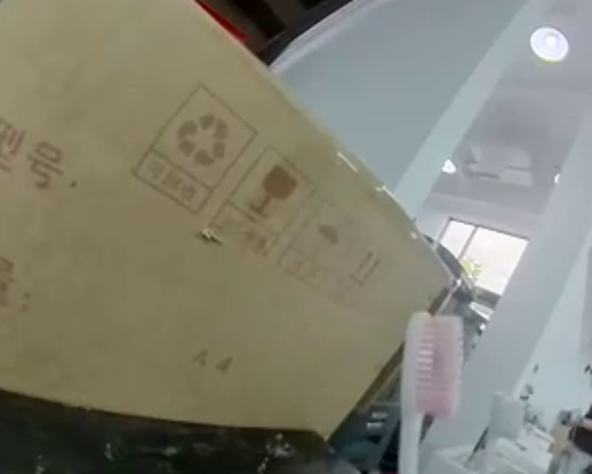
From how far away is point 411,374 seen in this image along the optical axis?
0.293ft

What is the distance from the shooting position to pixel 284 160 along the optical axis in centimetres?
24.5

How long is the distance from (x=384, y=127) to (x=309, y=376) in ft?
2.267

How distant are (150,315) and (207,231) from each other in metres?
0.076

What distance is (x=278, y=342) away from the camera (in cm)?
29.3

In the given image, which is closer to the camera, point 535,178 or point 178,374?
point 178,374

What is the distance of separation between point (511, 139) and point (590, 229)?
165.4 cm

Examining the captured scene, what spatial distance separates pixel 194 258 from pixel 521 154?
9.841 feet

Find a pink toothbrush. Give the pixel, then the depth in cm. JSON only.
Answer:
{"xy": [431, 370], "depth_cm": 8.7}

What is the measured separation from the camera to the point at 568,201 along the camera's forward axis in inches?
43.52

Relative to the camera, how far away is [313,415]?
355 mm

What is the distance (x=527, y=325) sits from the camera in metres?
0.964

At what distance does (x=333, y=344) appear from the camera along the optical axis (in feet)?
1.079

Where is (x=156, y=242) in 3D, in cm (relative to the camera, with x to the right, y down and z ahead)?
(-9.8, 0.1, 22.6)

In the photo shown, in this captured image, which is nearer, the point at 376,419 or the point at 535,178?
the point at 376,419

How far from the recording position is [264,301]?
27.3 cm

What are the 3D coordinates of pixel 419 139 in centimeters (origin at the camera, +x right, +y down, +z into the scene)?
(26.6, -23.4, 68.2)

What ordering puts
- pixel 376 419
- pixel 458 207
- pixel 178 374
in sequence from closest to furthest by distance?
pixel 178 374 → pixel 376 419 → pixel 458 207
